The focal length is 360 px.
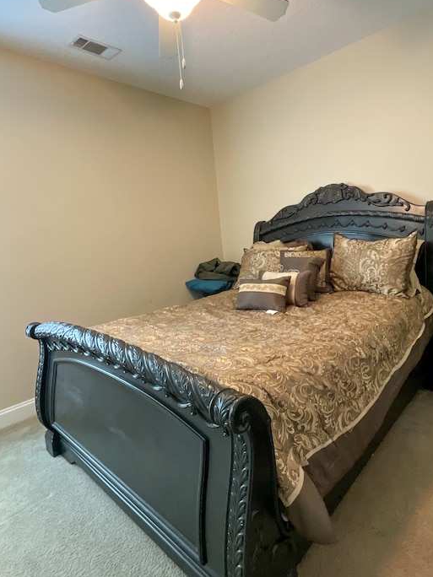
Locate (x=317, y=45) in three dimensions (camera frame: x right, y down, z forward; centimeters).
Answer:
(79, -190, 271)

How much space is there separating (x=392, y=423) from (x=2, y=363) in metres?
2.64

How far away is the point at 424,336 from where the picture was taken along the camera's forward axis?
2.29 meters

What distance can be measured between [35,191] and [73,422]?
67.8 inches

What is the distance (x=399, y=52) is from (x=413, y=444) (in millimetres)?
2652

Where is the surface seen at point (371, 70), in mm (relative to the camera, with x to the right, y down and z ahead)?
(1202, -1690, 2674)

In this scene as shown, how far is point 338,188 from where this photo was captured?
2.96m

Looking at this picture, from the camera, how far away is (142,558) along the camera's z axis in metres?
1.54

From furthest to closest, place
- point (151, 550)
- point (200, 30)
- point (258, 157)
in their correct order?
1. point (258, 157)
2. point (200, 30)
3. point (151, 550)

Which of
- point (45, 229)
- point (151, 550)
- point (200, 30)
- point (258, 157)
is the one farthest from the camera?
point (258, 157)

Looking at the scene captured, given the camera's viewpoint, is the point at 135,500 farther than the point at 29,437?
No

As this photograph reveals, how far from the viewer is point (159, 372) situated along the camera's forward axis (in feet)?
4.06

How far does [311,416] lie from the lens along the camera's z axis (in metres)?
1.34

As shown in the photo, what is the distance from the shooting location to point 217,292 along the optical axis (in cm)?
353

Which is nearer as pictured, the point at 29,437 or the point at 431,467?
the point at 431,467

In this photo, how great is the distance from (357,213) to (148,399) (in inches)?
88.8

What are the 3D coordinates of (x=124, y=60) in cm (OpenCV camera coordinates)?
(-71, -176, 271)

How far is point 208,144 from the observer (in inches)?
154

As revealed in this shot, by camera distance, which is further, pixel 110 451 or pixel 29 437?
pixel 29 437

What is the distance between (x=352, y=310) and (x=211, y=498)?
140cm

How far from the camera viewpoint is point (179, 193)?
3.66 m

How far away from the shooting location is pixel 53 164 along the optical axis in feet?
9.15

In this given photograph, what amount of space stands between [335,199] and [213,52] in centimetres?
150
